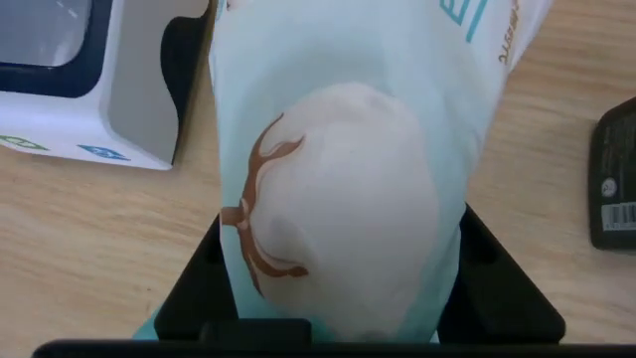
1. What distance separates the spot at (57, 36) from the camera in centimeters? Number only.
13.4
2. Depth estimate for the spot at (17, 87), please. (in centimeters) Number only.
13.0
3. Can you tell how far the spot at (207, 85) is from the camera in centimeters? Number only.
18.9
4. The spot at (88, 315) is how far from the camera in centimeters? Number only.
17.3
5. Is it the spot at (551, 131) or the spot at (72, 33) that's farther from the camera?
spot at (551, 131)
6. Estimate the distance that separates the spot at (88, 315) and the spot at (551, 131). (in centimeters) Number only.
25.9
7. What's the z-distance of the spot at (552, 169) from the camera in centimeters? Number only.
16.3
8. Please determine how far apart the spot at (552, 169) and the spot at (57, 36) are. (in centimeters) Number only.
23.2
